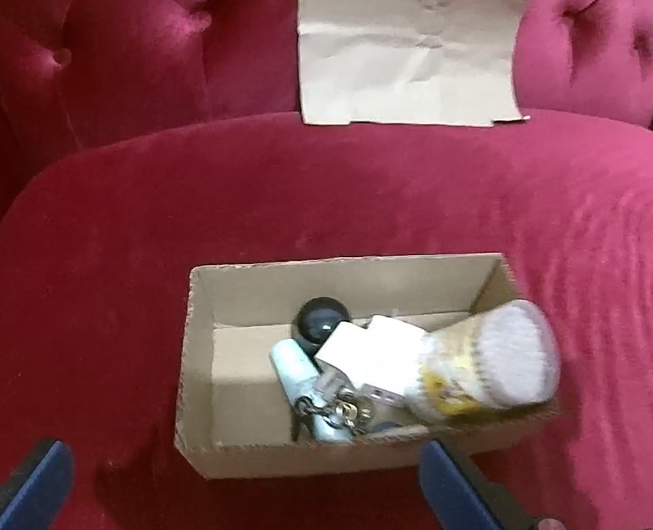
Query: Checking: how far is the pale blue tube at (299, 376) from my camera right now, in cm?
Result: 26.1cm
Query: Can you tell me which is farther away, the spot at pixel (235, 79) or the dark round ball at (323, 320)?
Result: the spot at pixel (235, 79)
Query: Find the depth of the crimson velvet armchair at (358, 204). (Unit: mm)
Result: 398mm
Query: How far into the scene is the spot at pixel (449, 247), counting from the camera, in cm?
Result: 36.9cm
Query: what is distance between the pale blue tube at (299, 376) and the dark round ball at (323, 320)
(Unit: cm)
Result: 3.8cm
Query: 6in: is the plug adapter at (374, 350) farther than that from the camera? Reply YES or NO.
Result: YES
